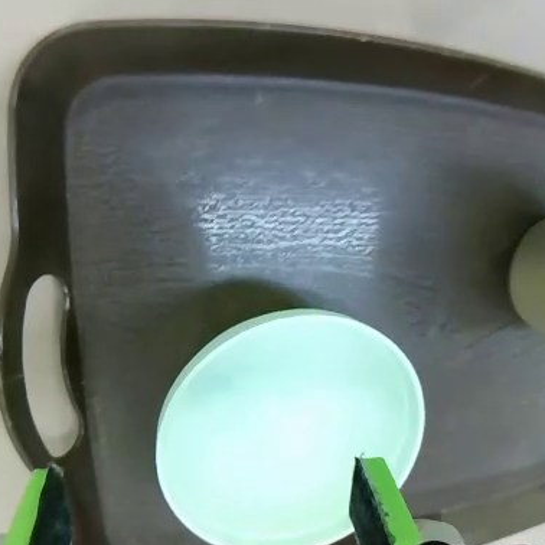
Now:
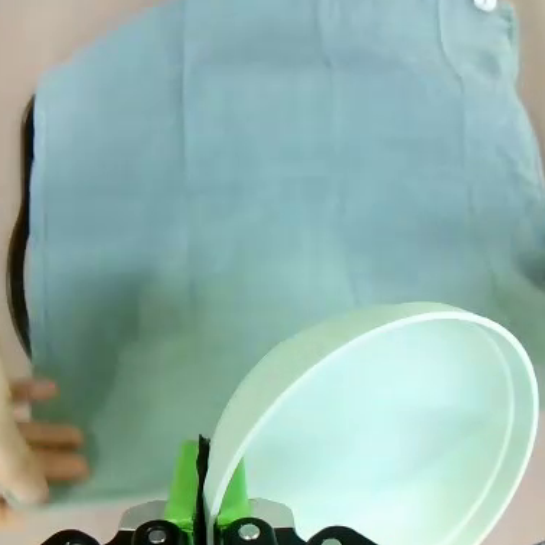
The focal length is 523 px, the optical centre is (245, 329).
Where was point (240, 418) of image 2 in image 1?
moved
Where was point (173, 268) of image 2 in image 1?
hidden
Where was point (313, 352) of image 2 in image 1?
moved
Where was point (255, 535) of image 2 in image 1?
on the gripper
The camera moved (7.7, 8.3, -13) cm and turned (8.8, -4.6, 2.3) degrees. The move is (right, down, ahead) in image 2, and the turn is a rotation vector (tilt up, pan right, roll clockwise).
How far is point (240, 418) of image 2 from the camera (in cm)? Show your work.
Match in image 1: it moved, so can't triangulate
Depth ≈ 13.1 cm
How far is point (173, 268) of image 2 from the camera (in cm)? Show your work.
Match in image 1: hidden, so can't triangulate
Depth ≈ 37.0 cm
